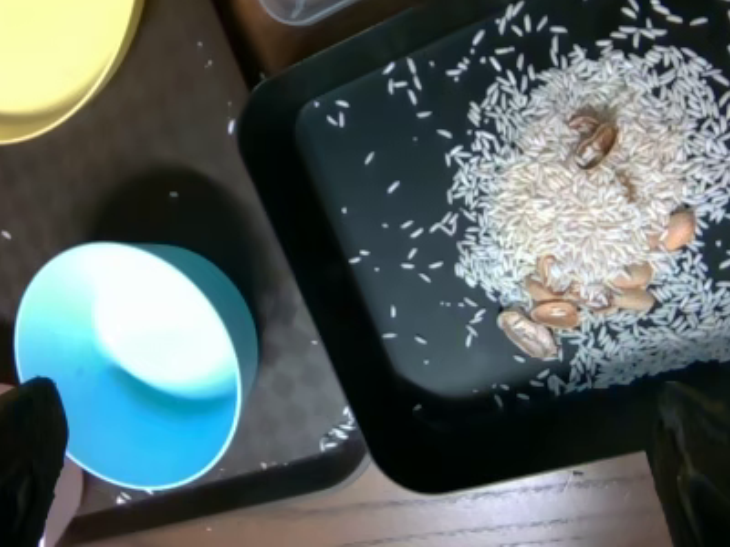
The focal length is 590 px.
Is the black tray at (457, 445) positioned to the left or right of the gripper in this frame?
For the black tray at (457, 445), it's right.
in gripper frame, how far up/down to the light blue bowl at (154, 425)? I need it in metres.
The gripper should go 0.157 m down.
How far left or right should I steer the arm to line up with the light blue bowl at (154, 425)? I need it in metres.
0.103 m left, roughly.
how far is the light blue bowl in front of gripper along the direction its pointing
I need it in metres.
Roughly 0.163 m ahead of the tips.
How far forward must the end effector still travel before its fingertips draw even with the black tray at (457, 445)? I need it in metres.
Around 0.133 m to go.
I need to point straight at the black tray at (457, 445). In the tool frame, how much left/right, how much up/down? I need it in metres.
You'd move 0.049 m right and 0.139 m down.
